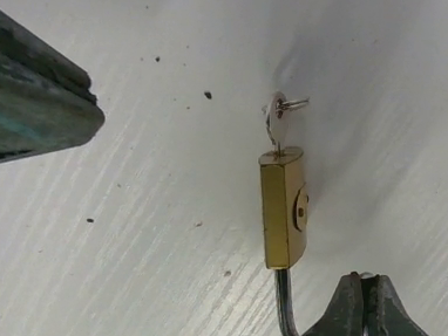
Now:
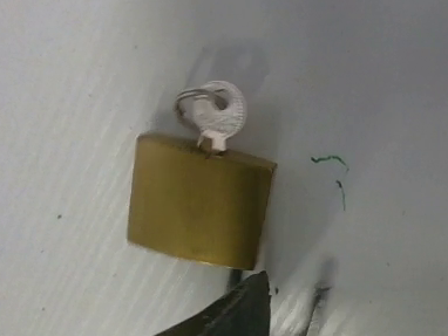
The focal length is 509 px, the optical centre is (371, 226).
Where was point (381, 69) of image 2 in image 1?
out of view
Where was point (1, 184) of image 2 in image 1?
out of view
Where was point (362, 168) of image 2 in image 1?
out of view
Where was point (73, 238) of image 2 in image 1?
out of view
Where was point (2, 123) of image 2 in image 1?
out of view
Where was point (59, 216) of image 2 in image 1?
out of view
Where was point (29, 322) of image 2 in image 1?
out of view
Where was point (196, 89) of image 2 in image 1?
out of view
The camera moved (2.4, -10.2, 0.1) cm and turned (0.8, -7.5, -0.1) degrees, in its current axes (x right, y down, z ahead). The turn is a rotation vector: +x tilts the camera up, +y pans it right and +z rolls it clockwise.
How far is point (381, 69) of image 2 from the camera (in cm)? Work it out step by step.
Match in image 1: out of view, so can't triangulate
Estimated depth ≈ 13.8 cm
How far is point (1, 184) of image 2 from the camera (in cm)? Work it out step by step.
Match in image 1: out of view, so can't triangulate
Estimated depth ≈ 14.4 cm
